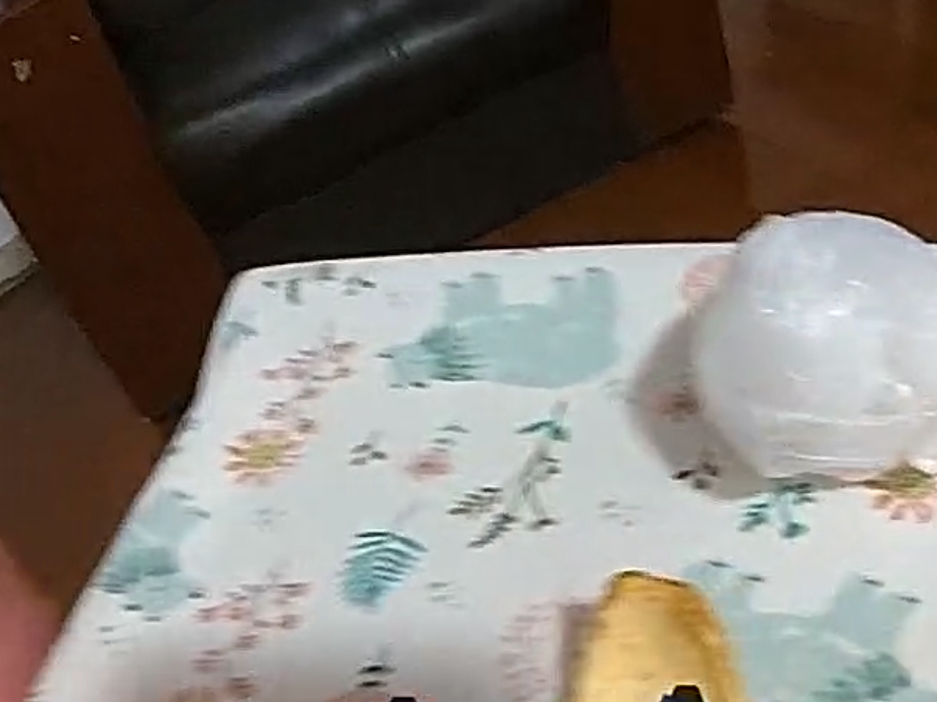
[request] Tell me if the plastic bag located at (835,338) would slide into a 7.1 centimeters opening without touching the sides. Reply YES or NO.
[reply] YES
